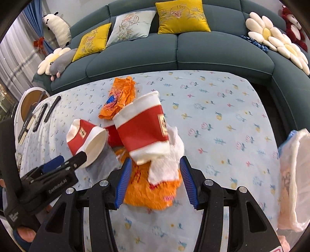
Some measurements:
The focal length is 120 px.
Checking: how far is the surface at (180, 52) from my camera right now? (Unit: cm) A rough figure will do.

It's 57cm away.

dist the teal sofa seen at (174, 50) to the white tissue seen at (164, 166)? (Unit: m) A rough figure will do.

About 0.68m apart.

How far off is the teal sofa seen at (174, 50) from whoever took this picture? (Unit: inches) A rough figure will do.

23in from the camera.

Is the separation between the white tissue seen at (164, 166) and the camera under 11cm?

No

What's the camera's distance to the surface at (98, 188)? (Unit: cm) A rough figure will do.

It's 7cm away.

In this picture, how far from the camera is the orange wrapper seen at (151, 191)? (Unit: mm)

Roughly 154mm.

